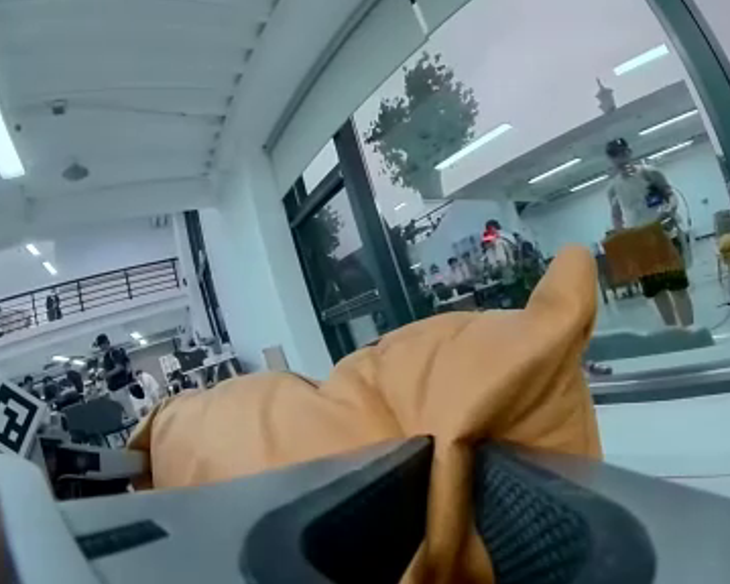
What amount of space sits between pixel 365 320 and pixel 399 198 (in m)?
0.966

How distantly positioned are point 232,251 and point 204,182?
84.1 cm

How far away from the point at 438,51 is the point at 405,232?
0.943 meters

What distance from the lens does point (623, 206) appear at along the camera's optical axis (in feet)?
2.555

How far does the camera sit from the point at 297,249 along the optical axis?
2.503 meters

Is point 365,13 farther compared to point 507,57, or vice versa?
point 365,13

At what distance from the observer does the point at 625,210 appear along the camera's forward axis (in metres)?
0.777

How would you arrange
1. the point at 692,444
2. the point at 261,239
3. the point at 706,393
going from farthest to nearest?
the point at 261,239
the point at 706,393
the point at 692,444

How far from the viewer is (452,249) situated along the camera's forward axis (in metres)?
1.459

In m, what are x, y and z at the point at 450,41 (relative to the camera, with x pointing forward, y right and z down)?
(1.126, 0.313, -1.141)

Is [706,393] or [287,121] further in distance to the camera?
[287,121]

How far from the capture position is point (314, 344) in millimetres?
2410

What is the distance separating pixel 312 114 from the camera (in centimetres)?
188.9

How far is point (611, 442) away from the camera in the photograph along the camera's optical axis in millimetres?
685

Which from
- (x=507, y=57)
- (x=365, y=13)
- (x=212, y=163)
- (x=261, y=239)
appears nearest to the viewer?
(x=507, y=57)

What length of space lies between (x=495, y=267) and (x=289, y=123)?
1.821 m

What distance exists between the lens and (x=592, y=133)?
0.792 meters

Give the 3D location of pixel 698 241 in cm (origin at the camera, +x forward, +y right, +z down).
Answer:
(59.5, 103.6, -16.9)

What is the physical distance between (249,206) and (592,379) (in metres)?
2.560

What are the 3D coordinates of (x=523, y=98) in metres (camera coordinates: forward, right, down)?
(0.956, 0.568, -0.764)

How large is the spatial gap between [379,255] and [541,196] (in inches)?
37.84

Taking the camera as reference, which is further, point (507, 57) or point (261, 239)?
point (261, 239)

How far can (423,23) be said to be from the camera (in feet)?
3.539
